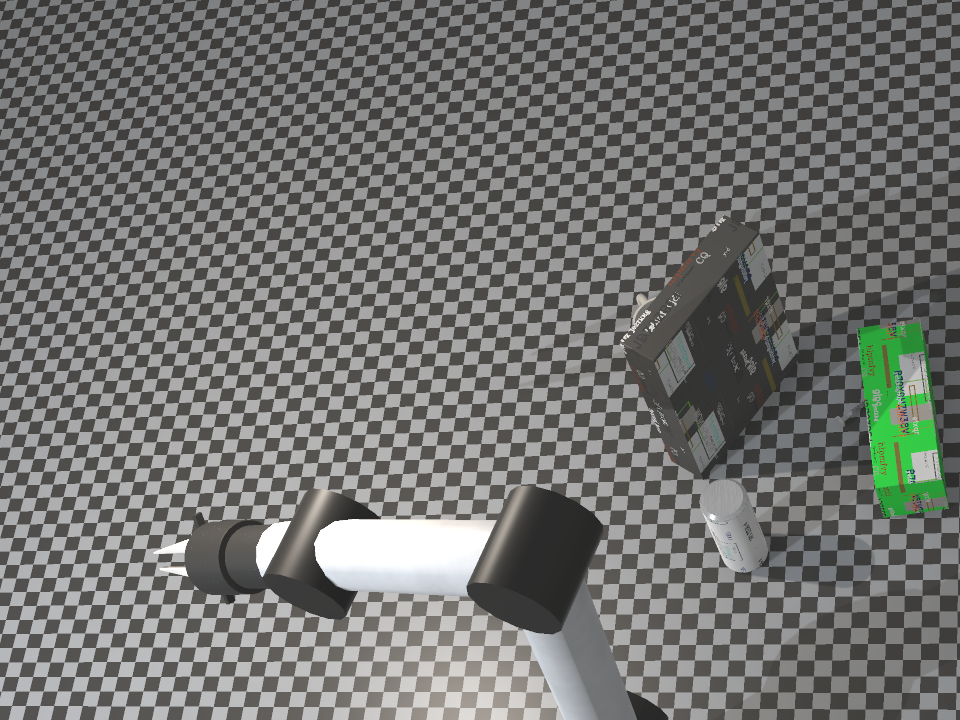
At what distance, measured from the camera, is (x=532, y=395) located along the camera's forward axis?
107.51 inches

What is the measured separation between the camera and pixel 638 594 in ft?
8.350

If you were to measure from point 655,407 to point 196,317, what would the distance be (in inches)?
28.88

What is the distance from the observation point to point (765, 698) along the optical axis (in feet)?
7.984

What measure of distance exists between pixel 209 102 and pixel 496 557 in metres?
1.436

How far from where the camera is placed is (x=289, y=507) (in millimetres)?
2746

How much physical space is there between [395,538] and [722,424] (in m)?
0.659

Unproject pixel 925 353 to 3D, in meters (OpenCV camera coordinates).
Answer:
(0.508, -0.007, 2.538)

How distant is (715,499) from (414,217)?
0.699 meters

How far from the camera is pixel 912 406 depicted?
2.490 m

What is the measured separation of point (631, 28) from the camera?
2.998m

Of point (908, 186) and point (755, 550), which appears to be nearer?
point (755, 550)

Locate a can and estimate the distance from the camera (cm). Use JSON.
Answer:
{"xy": [734, 525], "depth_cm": 242.5}

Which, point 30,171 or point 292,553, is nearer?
point 292,553

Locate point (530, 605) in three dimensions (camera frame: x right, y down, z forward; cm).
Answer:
(4.2, 20.6, 186.7)

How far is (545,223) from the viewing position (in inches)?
112.80

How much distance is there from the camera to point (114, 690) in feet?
8.787

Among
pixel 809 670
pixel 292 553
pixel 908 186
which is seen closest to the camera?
pixel 292 553
